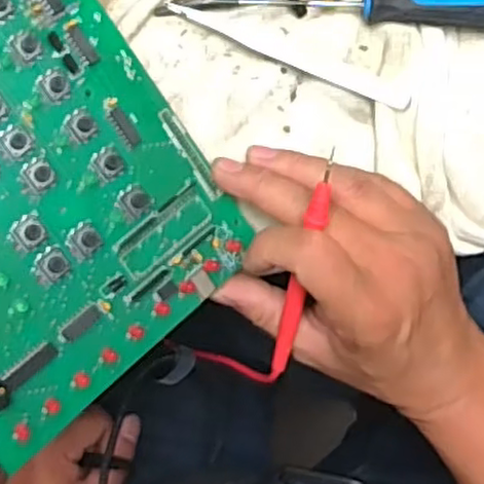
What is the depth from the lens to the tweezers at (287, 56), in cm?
35.2
